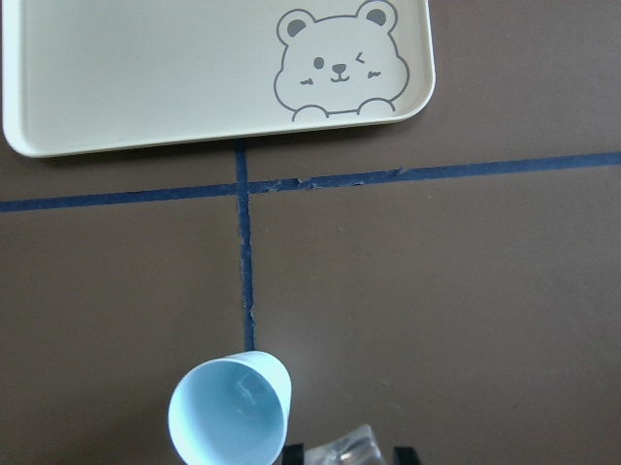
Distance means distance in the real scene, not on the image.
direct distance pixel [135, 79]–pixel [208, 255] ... 6.7 inches
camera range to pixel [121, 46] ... 15.8 inches
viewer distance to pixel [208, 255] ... 14.9 inches
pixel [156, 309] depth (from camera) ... 15.0 inches
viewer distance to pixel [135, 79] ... 15.7 inches
